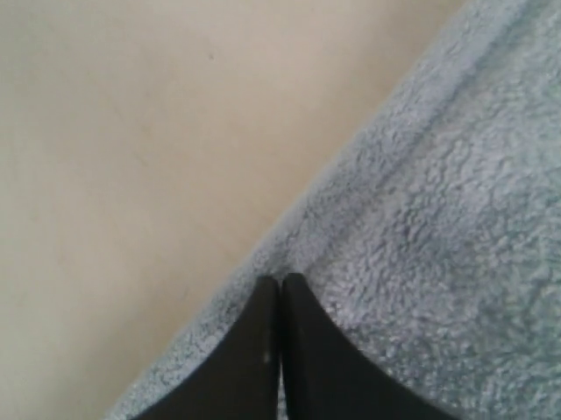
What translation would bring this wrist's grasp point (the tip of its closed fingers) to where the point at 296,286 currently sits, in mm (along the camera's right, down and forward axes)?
(5, -9, -12)

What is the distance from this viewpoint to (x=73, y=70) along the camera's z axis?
18.6cm

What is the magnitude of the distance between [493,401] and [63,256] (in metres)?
0.140

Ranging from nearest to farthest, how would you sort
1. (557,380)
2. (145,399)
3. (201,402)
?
1. (201,402)
2. (557,380)
3. (145,399)

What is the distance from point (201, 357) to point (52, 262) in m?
0.072

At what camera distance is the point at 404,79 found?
0.118 meters

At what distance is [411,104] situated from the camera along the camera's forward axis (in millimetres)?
114

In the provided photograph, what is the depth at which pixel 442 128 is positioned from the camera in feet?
0.362

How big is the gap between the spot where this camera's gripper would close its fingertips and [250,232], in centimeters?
2.3

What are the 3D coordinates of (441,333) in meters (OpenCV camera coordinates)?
(0.038, 0.033, 0.103)

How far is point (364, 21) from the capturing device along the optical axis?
13.1cm

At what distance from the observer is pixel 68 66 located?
18.8 cm

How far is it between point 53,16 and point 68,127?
0.067m

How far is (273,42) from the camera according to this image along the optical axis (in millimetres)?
144

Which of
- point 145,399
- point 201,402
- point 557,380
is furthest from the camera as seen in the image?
point 145,399

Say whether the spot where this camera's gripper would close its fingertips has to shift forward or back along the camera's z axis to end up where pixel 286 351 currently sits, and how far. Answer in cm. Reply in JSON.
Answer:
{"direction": "back", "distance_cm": 2.5}

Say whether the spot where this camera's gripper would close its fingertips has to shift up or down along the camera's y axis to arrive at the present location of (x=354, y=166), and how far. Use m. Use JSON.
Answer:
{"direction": "up", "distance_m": 0.039}

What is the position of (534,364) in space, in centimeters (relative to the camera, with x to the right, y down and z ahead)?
(5.4, 3.7, 9.3)

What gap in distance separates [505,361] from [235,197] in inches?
3.23

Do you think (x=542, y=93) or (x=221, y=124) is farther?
(x=221, y=124)

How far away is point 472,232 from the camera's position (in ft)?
0.341

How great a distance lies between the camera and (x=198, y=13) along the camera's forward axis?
0.535 ft

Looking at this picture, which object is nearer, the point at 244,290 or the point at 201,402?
the point at 201,402

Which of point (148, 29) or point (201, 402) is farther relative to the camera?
point (148, 29)

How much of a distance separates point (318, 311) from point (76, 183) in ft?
0.374

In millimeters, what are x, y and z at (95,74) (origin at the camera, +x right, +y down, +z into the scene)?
(-75, -49, 178)

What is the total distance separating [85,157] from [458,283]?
0.138m
